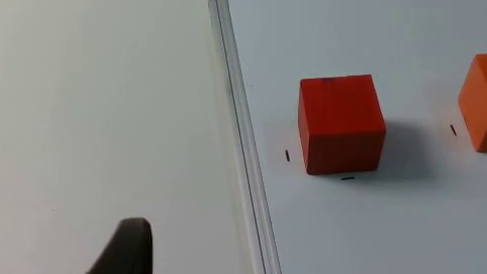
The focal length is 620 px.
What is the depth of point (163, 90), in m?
0.520
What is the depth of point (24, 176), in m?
0.473
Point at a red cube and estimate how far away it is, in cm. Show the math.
Position in the image: (341, 122)
Edge pixels: (338, 77), (345, 173)
Size in the image = √((345 − 338)² + (173 − 77)²) = 96 px
Physical size ≈ 6.9 cm
Distance = focal length × physical size ÷ size in the image = 620 × 6.9 ÷ 96 = 44.6 cm
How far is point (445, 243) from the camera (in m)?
0.407
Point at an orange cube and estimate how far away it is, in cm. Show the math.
Position in the image: (482, 102)
Edge pixels: (478, 53), (478, 151)
Size in the image = 151 − 53 = 98 px
Physical size ≈ 7.0 cm
Distance = focal length × physical size ÷ size in the image = 620 × 7.0 ÷ 98 = 44.3 cm
